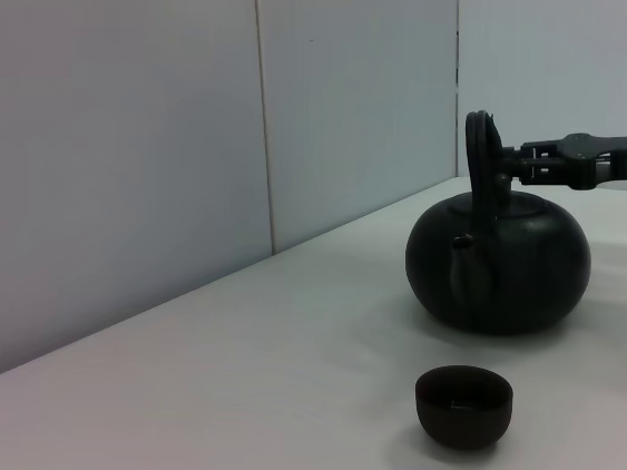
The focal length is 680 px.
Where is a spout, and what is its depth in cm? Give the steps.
Pixel: (471, 274)
Edge pixels: (450, 271), (492, 271)
Span in pixels = 492 - 450 = 42 px
True span ≈ 2.8 cm
Depth = focal length * true span / span in pixels = 680 * 2.8 / 42 = 45.3 cm
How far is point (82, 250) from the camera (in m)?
0.51
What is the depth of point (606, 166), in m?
0.46
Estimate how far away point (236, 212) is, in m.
0.64
